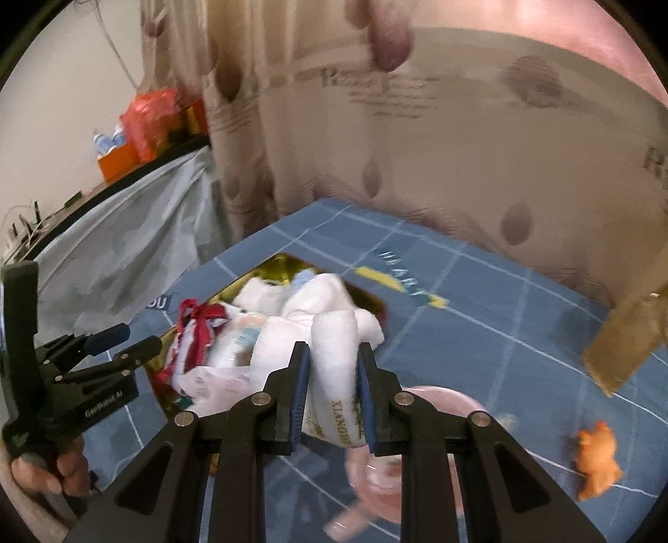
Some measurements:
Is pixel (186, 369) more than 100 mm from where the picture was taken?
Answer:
Yes.
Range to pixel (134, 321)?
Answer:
The camera is separated from pixel (134, 321) by 319 mm.
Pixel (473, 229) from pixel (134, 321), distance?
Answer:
Pixel (473, 229) and pixel (134, 321) sit about 580 mm from each other.
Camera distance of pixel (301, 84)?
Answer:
Pixel (301, 84) has a depth from the camera of 403 mm.
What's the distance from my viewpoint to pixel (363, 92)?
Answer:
The photo places pixel (363, 92) at a depth of 348 mm.
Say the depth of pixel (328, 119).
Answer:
The photo places pixel (328, 119) at a depth of 435 mm.
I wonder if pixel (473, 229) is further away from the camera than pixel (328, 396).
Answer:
Yes.
